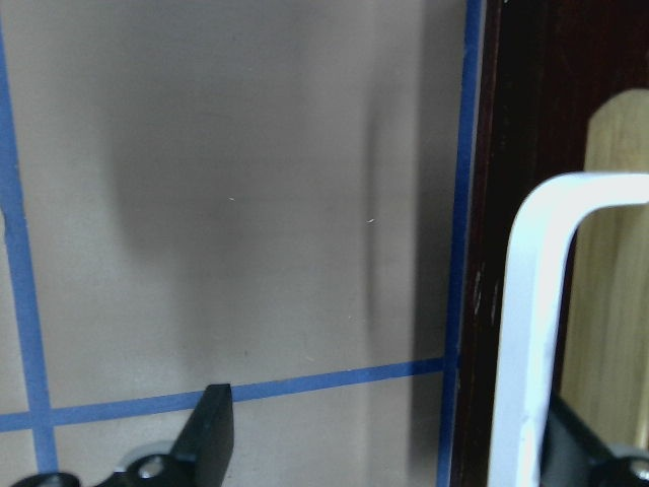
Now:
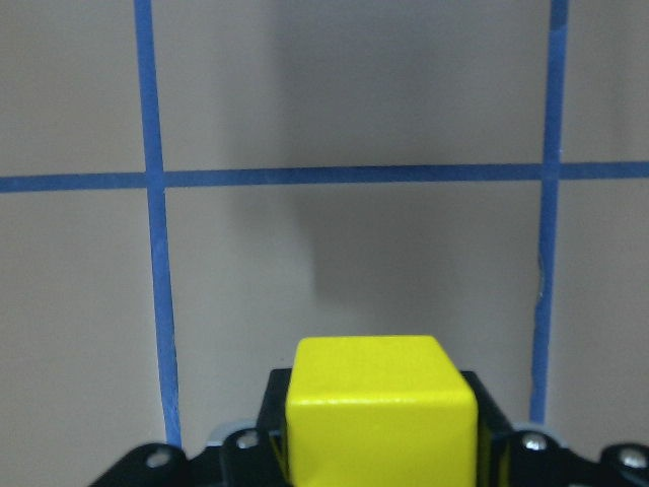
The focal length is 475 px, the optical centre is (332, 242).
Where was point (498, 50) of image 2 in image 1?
out of view
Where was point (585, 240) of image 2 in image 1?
[45, 18]
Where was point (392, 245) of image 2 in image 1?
out of view
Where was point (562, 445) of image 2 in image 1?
on the gripper
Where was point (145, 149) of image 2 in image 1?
out of view
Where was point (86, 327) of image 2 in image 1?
out of view
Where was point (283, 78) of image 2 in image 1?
out of view
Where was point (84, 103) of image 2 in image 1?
out of view
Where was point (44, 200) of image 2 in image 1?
out of view
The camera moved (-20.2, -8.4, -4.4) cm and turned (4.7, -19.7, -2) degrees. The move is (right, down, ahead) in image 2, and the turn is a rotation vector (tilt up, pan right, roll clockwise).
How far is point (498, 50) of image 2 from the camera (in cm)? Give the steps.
In image 1: out of view, so can't triangulate
Depth ≈ 27.9 cm
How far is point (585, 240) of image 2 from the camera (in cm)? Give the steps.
In image 1: (45, 18)
Lens distortion: small
With the camera's turn undone = (45, 18) rotated by (-4.7, 19.7, 2) degrees = (247, 82)
Shift in x = 247 - 585 = -338 px
Pixels from centre = 247 - 332 = -85 px
Depth = (focal length * move right - pixels from centre * move ahead) / shift = (475 * (-20.2) - (-85) * (-4.4)) / (-338) = (-9595 - 374) / (-338) = -9969 / (-338) = 29.5 cm
